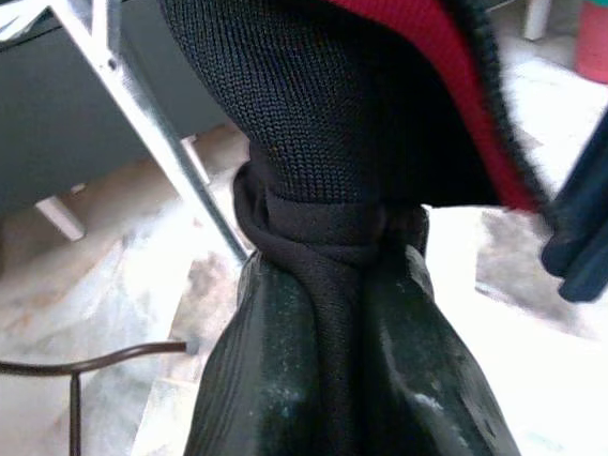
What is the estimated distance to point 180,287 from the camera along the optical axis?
102.4 centimetres

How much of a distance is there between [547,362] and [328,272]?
0.833m

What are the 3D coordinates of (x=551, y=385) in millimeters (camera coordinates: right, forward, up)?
(415, 725, -265)

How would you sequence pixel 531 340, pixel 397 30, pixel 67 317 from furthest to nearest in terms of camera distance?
pixel 67 317, pixel 531 340, pixel 397 30

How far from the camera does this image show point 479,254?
91.6 cm

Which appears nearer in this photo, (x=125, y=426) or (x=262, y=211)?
(x=262, y=211)

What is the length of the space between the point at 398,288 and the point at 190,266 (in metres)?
1.046

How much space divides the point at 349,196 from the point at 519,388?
80.4 centimetres

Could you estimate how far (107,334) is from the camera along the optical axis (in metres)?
0.974

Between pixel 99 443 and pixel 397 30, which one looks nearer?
pixel 397 30

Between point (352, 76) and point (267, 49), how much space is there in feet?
0.046

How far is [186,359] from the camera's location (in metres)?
0.891

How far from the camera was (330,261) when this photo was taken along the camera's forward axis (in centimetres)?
6.8

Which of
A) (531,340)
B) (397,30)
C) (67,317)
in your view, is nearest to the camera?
(397,30)

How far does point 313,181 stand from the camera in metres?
0.068

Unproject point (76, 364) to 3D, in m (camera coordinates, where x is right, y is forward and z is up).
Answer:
(-0.412, 0.770, -0.247)

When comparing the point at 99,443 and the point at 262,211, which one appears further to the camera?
the point at 99,443

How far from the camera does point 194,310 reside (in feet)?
3.183

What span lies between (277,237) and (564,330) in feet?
2.864

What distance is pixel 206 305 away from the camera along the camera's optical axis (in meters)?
0.973

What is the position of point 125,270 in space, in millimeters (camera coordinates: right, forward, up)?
(-458, 1102, -109)

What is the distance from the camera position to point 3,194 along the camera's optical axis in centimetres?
99.0

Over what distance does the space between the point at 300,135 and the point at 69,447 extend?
38.02 inches
